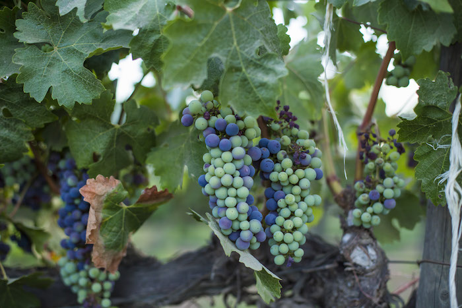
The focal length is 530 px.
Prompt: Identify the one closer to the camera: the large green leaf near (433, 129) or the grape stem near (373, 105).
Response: the large green leaf

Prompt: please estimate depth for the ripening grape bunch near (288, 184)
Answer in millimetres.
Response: 507 mm

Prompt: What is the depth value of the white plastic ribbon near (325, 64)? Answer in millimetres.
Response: 505 mm

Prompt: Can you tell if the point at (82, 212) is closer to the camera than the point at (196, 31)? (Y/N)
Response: N

